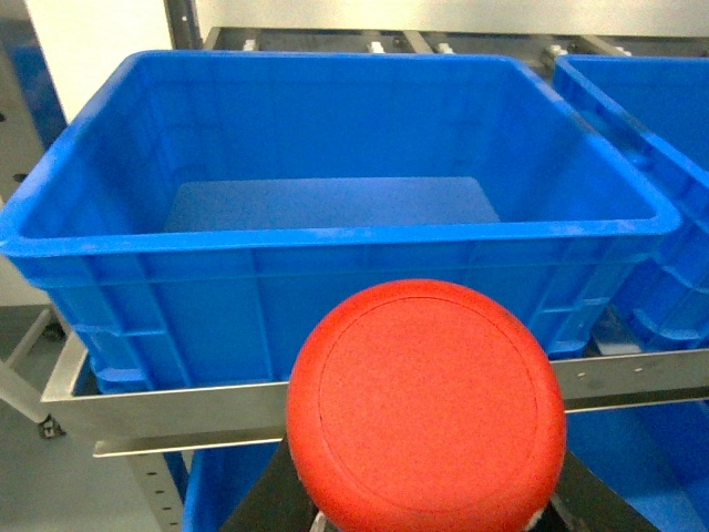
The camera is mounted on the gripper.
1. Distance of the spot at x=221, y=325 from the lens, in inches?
About 11.7 inches.
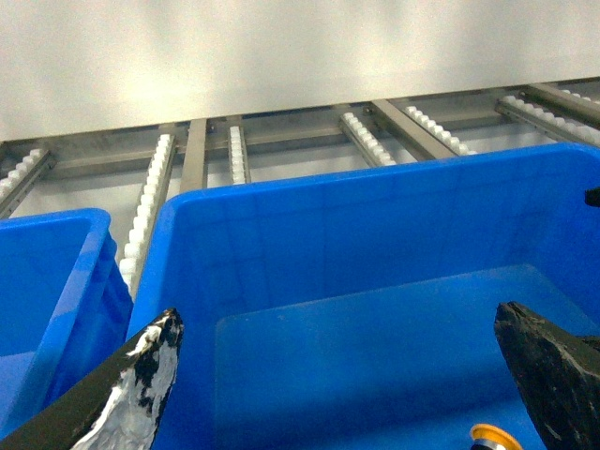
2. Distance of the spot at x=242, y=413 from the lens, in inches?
About 13.5 inches.
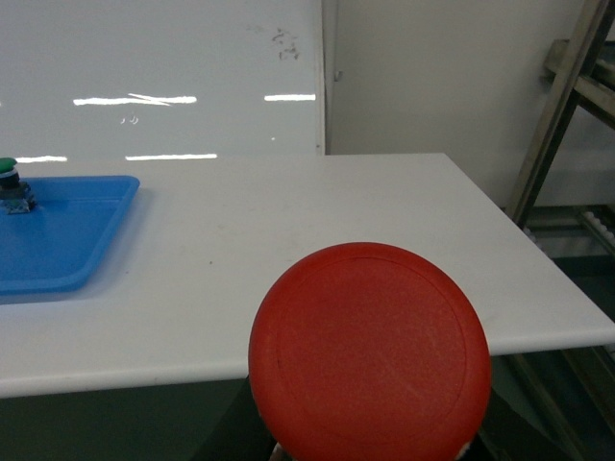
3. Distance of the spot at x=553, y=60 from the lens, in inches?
About 41.5 inches.
